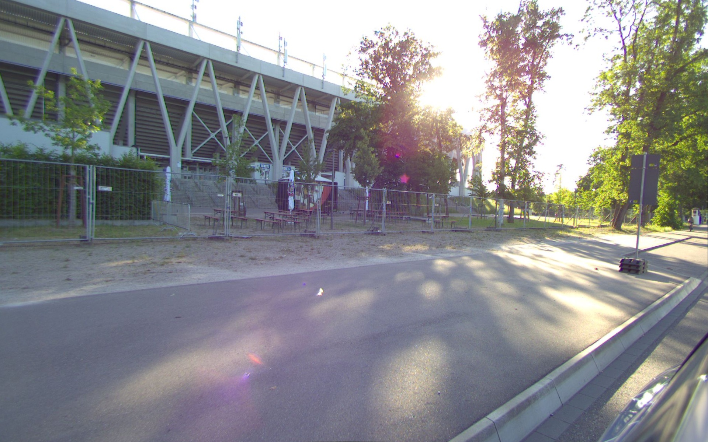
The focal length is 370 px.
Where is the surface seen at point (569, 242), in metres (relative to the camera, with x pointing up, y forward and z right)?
(-1.13, 16.28, 9.77)

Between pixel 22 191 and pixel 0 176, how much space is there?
914mm

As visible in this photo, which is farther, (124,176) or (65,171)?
(124,176)

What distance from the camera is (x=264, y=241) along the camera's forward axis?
448 inches

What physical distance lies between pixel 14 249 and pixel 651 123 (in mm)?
36421

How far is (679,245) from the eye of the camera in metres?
18.9

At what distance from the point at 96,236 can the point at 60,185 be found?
4705 mm

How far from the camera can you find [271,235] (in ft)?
45.3

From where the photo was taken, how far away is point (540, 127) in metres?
32.2

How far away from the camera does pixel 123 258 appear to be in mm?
7475

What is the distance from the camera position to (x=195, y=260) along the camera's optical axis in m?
7.68

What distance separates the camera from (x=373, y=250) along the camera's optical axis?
10723 mm

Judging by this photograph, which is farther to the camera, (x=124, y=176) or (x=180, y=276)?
(x=124, y=176)

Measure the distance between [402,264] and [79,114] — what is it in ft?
39.0

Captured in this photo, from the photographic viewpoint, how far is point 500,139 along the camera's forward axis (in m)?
35.4

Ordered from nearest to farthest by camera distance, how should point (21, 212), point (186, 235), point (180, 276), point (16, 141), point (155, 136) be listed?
point (180, 276), point (186, 235), point (21, 212), point (16, 141), point (155, 136)

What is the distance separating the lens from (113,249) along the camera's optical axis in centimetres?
855

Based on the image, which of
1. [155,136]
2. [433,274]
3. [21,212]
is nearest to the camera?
[433,274]

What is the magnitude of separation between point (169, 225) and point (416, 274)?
1003 cm

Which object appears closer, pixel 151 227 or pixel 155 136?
pixel 151 227

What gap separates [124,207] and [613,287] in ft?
53.7

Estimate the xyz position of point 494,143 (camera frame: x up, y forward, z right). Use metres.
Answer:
(6.13, 31.72, 12.56)

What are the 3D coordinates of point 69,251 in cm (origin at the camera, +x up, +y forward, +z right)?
(-74, 805, -615)
